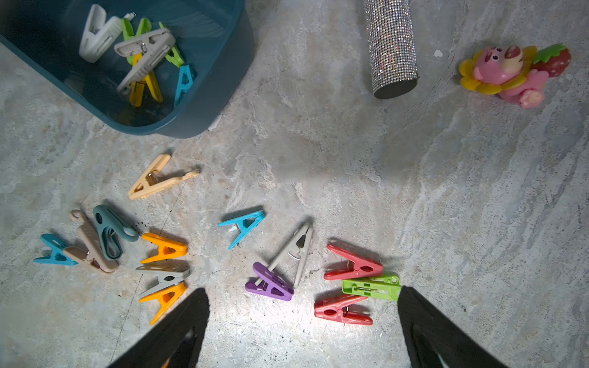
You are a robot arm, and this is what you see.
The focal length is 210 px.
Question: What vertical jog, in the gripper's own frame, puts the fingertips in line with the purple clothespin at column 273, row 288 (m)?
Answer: 0.097 metres down

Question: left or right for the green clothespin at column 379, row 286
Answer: right

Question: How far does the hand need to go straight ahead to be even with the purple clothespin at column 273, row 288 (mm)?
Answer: 81 millimetres

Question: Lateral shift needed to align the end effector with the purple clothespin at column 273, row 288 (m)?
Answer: 0.026 metres to the left

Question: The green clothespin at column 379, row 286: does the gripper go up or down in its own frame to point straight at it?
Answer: down

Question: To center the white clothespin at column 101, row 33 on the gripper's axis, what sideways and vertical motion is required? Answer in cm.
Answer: 21.9 centimetres to the left, 12.3 centimetres up

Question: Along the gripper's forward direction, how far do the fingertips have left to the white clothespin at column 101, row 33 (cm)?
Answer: 20.7 centimetres

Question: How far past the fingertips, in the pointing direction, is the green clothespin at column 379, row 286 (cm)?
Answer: 6.7 centimetres

